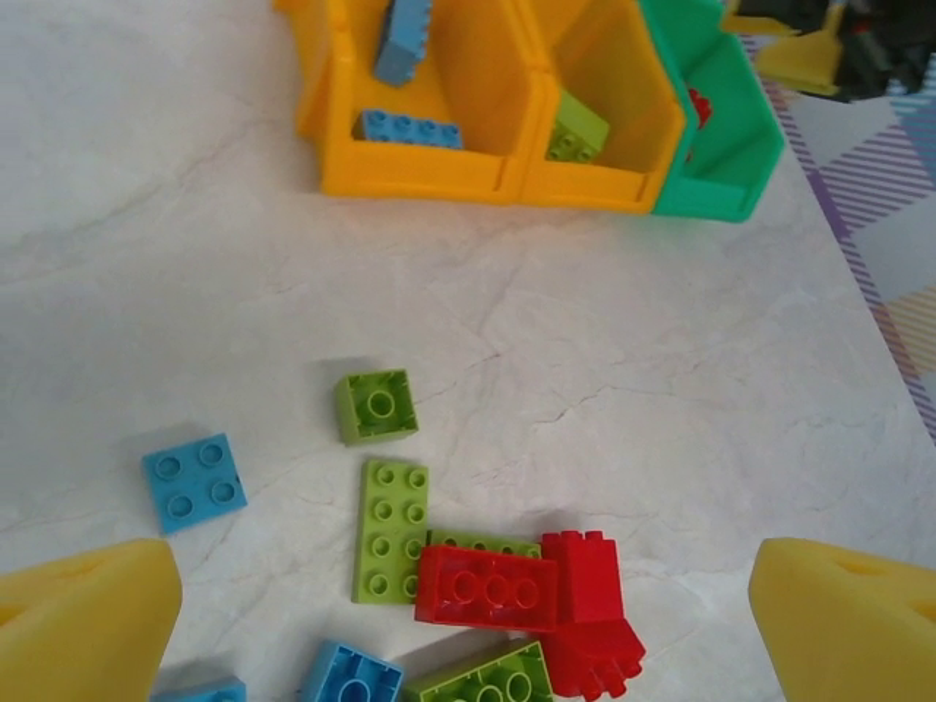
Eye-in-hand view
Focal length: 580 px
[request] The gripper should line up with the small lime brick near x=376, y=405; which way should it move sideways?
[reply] left
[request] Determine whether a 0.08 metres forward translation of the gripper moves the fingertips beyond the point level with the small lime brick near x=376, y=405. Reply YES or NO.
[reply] NO
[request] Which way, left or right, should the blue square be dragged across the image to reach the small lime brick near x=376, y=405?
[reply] right
